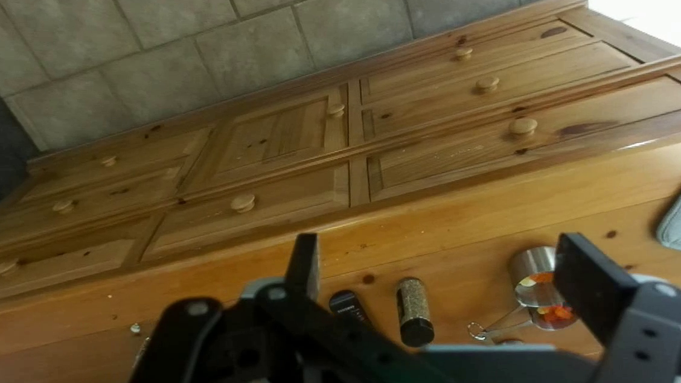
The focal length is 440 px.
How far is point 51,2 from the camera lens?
122.7 centimetres

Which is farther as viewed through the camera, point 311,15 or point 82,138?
point 82,138

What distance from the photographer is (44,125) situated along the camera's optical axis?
1421 mm

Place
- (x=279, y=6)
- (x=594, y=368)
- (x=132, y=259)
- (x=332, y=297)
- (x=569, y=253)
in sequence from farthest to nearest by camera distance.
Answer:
(x=279, y=6) > (x=132, y=259) > (x=332, y=297) > (x=569, y=253) > (x=594, y=368)

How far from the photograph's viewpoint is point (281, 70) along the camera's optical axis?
1.319 metres

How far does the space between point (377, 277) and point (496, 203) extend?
194mm

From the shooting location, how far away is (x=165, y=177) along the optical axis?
102.0cm

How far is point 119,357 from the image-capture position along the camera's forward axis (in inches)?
28.51

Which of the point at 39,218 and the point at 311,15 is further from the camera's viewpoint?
the point at 311,15

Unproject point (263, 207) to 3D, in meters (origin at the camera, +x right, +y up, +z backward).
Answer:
(-0.132, -0.028, -0.765)

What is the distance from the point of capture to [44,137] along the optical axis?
1.443 meters

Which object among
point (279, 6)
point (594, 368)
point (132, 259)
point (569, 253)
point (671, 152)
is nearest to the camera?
point (594, 368)

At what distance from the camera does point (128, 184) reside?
3.424 ft

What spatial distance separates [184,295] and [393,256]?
30.7cm

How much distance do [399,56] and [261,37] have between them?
0.399m

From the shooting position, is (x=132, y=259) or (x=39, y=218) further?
(x=39, y=218)

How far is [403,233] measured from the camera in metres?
0.589

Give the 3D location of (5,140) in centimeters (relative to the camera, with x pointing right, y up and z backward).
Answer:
(-106.1, 16.1, -144.5)

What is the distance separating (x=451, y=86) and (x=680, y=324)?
904mm

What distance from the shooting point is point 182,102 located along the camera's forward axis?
137.6cm

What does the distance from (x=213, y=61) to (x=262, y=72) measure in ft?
0.467

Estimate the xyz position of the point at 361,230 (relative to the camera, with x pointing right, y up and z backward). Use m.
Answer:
(0.028, -0.052, -0.587)

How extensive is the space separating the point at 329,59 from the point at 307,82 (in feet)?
0.354
